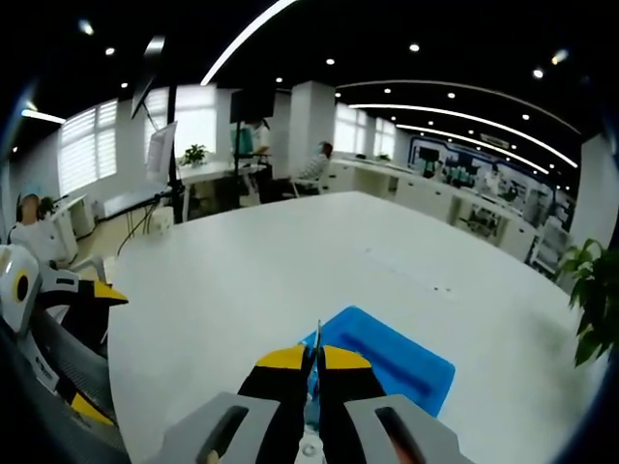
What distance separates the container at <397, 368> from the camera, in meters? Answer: 0.216 meters
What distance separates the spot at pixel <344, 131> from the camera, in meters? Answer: 4.933 meters
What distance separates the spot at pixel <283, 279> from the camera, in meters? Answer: 0.384 meters
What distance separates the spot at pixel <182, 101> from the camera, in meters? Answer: 2.732 meters
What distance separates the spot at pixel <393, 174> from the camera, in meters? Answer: 2.649 meters
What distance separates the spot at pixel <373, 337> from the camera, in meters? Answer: 0.240 meters
